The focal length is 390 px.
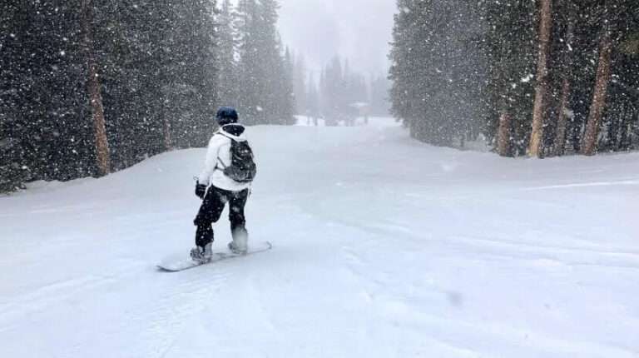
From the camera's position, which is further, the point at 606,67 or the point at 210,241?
the point at 606,67

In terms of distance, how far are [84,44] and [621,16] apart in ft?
69.3

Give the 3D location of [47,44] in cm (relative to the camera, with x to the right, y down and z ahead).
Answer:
(-1149, -567, 1658)

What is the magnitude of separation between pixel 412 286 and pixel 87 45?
17.2 metres

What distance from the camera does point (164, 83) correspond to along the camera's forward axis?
23766 mm

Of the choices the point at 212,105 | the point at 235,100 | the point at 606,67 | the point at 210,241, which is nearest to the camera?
the point at 210,241

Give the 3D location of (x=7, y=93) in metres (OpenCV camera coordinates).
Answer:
(-11.18, -3.06, 14.10)

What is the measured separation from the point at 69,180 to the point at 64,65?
508cm

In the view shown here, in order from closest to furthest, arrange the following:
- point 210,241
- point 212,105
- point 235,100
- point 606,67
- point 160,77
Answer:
1. point 210,241
2. point 606,67
3. point 160,77
4. point 212,105
5. point 235,100

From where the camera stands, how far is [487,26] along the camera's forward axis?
19.5 metres

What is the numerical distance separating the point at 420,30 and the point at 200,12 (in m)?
16.4

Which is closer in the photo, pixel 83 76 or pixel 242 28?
pixel 83 76

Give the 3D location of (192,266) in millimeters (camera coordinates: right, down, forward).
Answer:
(-1757, 1216, 5445)

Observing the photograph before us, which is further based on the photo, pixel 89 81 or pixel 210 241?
pixel 89 81

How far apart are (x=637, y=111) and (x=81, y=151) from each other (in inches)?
1034

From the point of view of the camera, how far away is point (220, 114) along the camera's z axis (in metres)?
5.45

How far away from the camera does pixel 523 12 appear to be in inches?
655

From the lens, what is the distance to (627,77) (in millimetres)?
17125

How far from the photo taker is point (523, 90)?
55.7ft

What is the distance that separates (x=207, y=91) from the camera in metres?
29.5

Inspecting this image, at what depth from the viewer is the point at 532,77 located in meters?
16.5

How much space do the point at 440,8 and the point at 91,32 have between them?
22569mm

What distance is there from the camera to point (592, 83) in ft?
57.6
